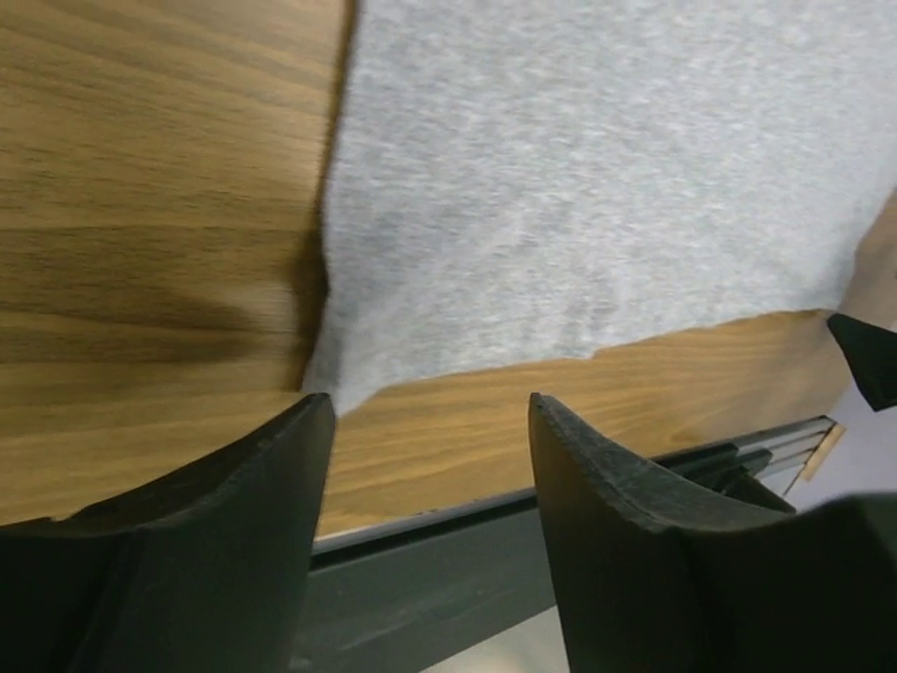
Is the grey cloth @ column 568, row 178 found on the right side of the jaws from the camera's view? Yep.
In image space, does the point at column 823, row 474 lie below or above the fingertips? Below.
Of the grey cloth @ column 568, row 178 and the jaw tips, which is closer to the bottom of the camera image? The jaw tips.
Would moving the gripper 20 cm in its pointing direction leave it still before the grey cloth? Nope.
